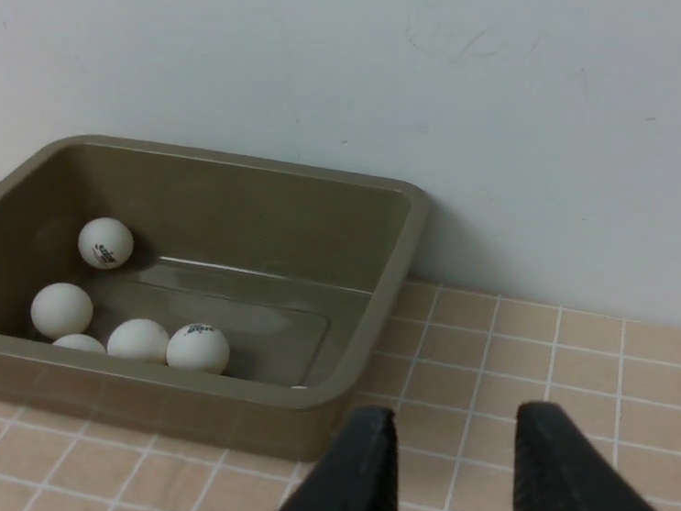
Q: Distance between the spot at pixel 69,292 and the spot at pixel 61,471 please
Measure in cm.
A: 13.4 cm
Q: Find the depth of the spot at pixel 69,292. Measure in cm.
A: 61.2 cm
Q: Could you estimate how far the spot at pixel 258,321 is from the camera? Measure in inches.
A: 24.7 in
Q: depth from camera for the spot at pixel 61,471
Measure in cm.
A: 53.3 cm
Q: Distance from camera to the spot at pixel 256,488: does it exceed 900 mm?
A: no
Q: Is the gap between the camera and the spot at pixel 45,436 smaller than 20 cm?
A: no
